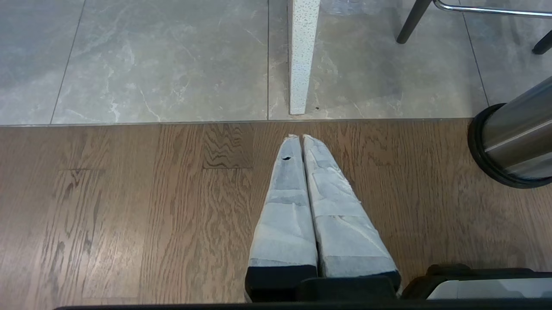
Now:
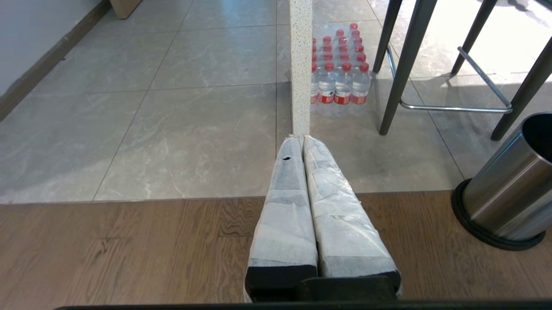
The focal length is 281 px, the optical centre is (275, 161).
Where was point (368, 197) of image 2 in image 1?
[375, 124]
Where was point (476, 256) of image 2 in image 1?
[482, 194]
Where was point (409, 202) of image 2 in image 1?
[421, 131]
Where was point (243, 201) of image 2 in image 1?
[229, 127]
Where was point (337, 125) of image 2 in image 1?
[345, 27]
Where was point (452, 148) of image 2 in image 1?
[481, 63]
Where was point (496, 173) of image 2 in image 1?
[541, 110]
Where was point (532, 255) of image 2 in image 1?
[541, 193]
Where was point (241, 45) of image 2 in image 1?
out of view
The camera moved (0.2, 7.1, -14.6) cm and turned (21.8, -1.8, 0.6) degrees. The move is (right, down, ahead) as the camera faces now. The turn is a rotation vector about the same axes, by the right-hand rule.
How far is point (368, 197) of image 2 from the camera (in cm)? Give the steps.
In image 1: (375, 124)
Lens distortion: small
Corrected for the turn = (375, 124) rotated by (-21.8, 1.8, -0.6) degrees = (388, 232)
Disparity in y = 232 - 197 = 35 px
Pixels from centre = 232 - 161 = 71 px
Depth = (focal length × move down - pixels from centre × move ahead) / disparity = (281 × 7.1 - 71 × (-14.6)) / 35 = (1995.1 - (-1036.6)) / 35 = 3031.7 / 35 = 86.6 cm
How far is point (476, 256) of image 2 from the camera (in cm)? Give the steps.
In image 1: (482, 194)
Lens distortion: small
Corrected for the turn = (482, 194) rotated by (-21.8, 1.8, -0.6) degrees = (525, 313)
Disparity in y = 313 - 256 = 57 px
Pixels from centre = 313 - 161 = 152 px
Depth = (focal length × move down - pixels from centre × move ahead) / disparity = (281 × 7.1 - 152 × (-14.6)) / 57 = (1995.1 - (-2219.2)) / 57 = 4214.3 / 57 = 73.9 cm
